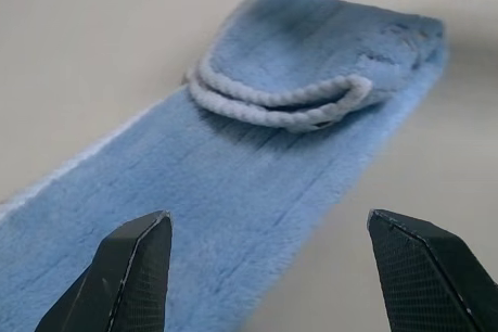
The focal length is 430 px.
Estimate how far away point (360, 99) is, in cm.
19.2
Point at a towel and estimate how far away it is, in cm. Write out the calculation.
Position in the image: (331, 59)
Opposite edges: (215, 41), (404, 86)
Apparent span = √((404 − 215)² + (86 − 41)²) = 194 px
Physical span ≈ 10.4 cm
Depth = focal length × physical span ÷ apparent span = 430 × 10.4 ÷ 194 = 23.1 cm
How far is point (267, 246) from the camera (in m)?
0.16
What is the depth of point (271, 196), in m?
0.18
